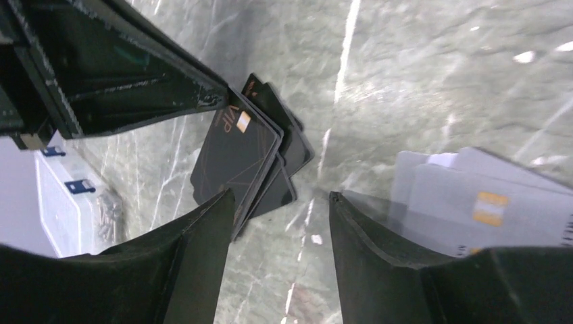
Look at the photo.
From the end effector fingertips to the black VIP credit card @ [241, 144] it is 2.0 in.
